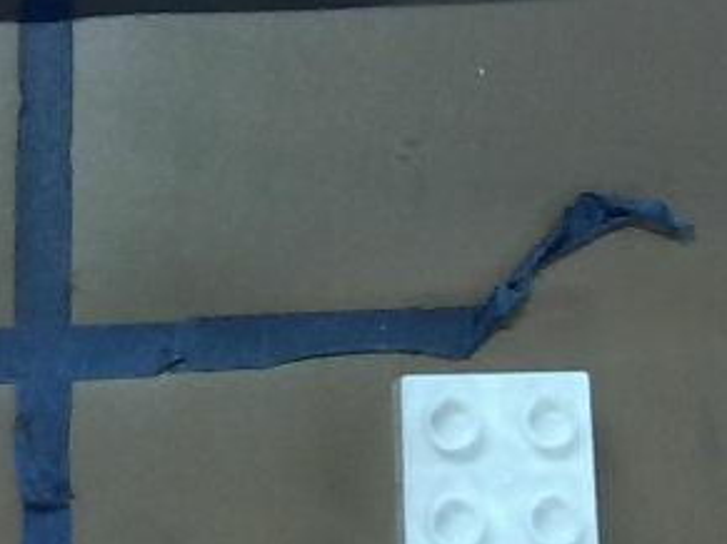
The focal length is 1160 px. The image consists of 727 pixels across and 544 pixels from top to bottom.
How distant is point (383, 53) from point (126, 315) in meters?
0.069

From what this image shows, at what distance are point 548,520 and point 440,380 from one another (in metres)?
0.029

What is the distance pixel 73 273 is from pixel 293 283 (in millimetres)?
40

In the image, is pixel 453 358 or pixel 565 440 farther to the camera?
pixel 453 358

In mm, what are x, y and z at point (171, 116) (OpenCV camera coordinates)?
(-36, -29, 219)

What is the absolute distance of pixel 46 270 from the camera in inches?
8.40

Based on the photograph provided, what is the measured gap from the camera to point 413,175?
21.9 centimetres

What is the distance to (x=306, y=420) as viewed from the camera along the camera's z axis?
0.211 meters

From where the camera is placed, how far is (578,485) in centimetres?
19.0

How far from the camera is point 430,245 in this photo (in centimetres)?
21.7

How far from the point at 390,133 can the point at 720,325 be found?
7.2 cm

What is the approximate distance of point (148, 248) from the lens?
8.46 inches

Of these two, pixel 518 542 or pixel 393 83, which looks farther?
pixel 393 83

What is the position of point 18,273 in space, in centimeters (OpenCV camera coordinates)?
(-6.3, 0.0, 21.3)

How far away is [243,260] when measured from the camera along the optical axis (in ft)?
0.706

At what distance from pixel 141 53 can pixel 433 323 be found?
75 mm

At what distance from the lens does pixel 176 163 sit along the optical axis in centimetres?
21.8

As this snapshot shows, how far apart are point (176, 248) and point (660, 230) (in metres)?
0.091

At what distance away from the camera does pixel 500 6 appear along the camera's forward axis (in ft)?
0.740

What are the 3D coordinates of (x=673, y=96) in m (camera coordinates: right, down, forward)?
(0.060, -0.034, 0.224)
